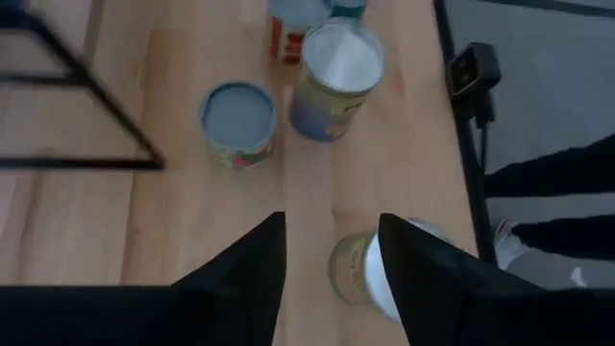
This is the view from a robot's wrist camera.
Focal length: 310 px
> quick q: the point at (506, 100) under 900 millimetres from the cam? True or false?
False.
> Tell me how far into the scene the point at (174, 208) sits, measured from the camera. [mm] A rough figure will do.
About 280 millimetres.
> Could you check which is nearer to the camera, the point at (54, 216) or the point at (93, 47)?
The point at (54, 216).
